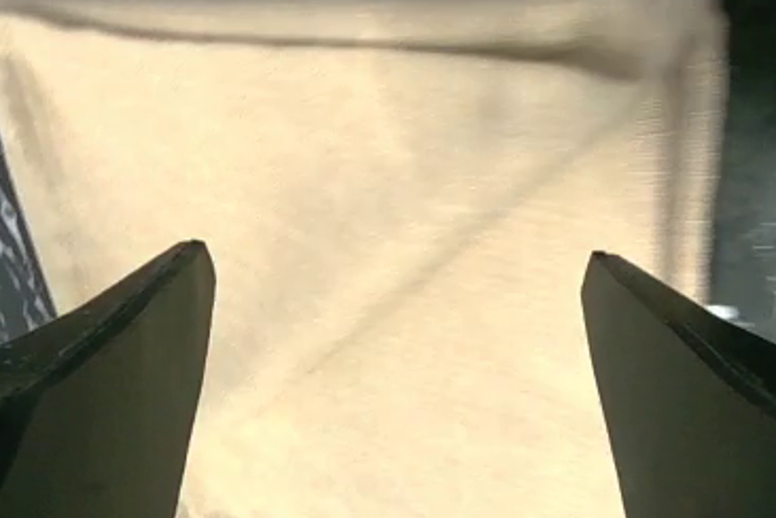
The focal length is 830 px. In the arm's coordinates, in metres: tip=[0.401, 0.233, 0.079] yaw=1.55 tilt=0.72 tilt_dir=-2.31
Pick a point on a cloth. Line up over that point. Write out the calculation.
Cloth: pixel (401, 168)
Going straight down, the gripper lands at: (540, 149)
Gap right in the picture ~ -0.041 m
Gap up in the picture ~ -0.016 m
Picture right, in the arm's axes = (cos(yaw), sin(yaw)) = (cos(1.55), sin(1.55)) = (0.021, 1.000)
Picture up, in the arm's axes = (-sin(yaw), cos(yaw)) = (-1.000, 0.021)
Move = gap right * picture right + gap up * picture up = -0.041 * (0.021, 1.000) + (-0.016) * (-1.000, 0.021) = (0.015, -0.041) m
Goal = tip + move = (0.401, 0.233) + (0.015, -0.041) = (0.416, 0.192) m
Length of the move = sqrt(0.015**2 + (-0.041)**2) = 0.044 m
Lined up already (within 0.02 m)? 0.044 >= 0.02, so no
